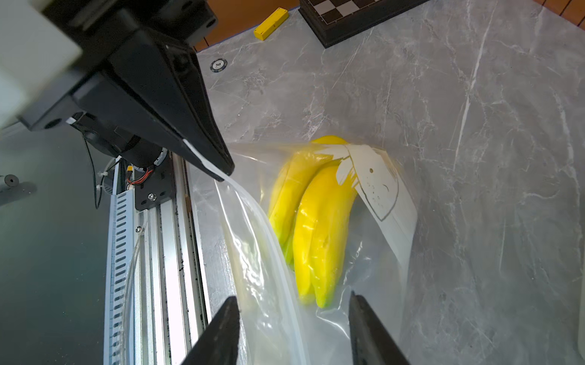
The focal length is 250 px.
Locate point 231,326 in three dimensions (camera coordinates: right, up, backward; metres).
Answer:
(-0.020, -0.044, -0.086)

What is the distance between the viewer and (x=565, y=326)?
0.27m

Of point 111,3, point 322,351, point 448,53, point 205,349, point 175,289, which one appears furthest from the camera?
point 448,53

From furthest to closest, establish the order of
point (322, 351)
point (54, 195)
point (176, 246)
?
1. point (54, 195)
2. point (176, 246)
3. point (322, 351)

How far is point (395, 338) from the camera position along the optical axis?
294 millimetres

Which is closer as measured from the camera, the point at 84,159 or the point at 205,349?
the point at 205,349

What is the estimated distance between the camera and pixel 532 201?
1.041 feet

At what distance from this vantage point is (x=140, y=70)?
11.3 centimetres

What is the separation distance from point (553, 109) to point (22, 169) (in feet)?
3.25

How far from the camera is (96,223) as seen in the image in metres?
0.45

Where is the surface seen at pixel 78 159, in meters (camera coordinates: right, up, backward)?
(-0.445, 0.045, -0.526)

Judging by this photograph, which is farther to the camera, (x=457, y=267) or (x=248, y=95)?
(x=248, y=95)

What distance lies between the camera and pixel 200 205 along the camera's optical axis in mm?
421

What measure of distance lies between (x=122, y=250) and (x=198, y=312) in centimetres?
17.2

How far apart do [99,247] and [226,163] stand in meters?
0.41

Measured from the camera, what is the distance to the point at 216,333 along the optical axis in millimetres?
77

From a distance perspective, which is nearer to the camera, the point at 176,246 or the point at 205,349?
the point at 205,349

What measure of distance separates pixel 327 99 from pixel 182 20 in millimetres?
341

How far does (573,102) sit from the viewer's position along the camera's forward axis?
1.168 feet

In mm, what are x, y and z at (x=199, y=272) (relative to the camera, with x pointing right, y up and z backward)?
(-135, -121, -377)

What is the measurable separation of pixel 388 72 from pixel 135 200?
1.631ft

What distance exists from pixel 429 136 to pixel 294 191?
0.26m

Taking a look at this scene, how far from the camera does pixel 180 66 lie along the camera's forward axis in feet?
0.48
